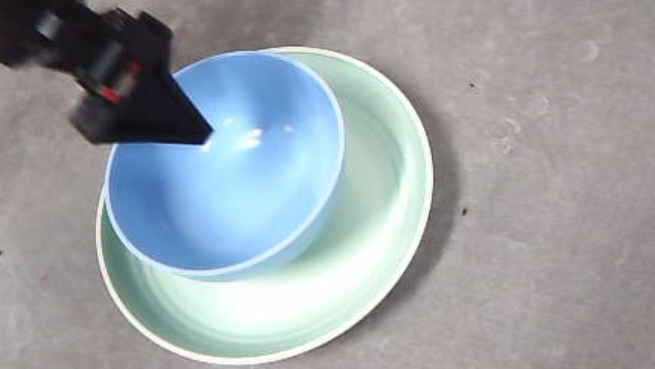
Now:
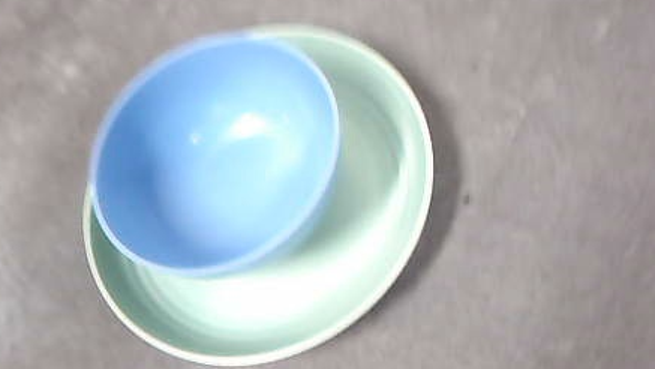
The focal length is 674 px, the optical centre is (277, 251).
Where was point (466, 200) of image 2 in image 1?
[464, 211]
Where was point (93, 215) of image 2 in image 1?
[105, 216]
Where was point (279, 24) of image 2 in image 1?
[285, 44]
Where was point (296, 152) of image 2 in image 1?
[300, 164]
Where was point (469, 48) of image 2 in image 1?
[467, 68]
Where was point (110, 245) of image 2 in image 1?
[120, 245]
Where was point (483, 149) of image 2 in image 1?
[480, 163]
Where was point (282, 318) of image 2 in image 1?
[285, 323]
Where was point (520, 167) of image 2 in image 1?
[516, 180]
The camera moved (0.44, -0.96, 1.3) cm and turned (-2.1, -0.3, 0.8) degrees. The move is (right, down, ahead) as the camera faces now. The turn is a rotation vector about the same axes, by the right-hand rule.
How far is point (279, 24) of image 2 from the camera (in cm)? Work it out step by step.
In image 1: (285, 44)
Lens distortion: small
Without the rotation = (285, 44) rotated by (2.1, 0.3, -0.8) degrees = (286, 17)
Parallax in x = 286 - 279 = 7 px, too small to triangulate
Depth ≈ 43.2 cm
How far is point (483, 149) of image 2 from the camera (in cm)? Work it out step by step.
In image 1: (480, 163)
Lens distortion: small
Without the rotation = (480, 163) rotated by (2.1, 0.3, -0.8) degrees = (484, 135)
Parallax in y = 135 - 149 = -14 px
Pixels from centre = 135 - 251 = -116 px
Depth = (focal length · move down - pixels from centre · move ahead) / parallax = (674 · (-0.96) - (-116) · 1.3) / (-14) = (-647.04 - (-150.8)) / (-14) = -496.24 / (-14) = 35.4 cm
